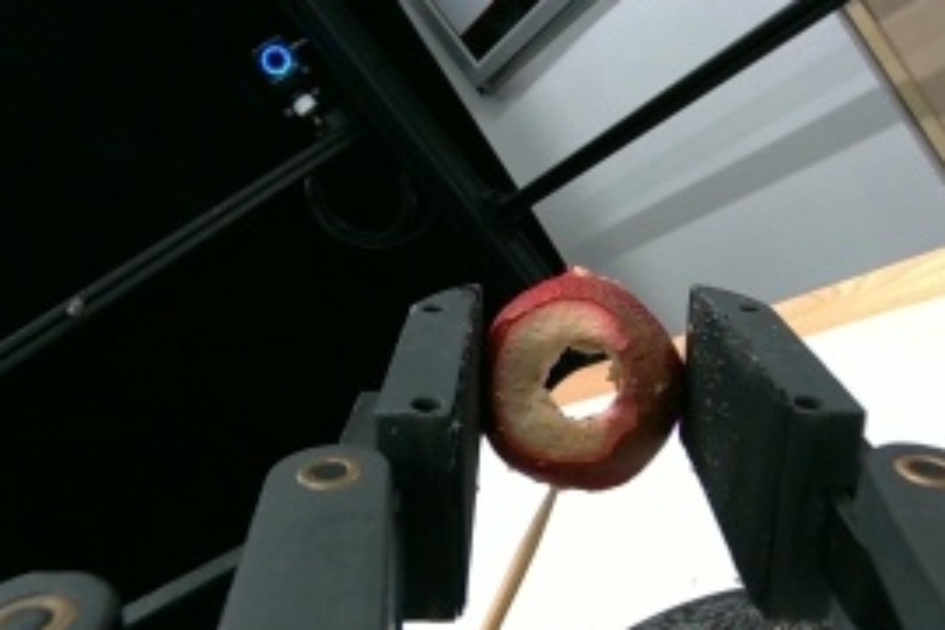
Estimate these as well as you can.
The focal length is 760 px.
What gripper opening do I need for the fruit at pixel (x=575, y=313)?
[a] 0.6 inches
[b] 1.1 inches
[b]
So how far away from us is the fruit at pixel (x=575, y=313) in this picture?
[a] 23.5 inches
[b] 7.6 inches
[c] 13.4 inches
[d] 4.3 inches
[d]
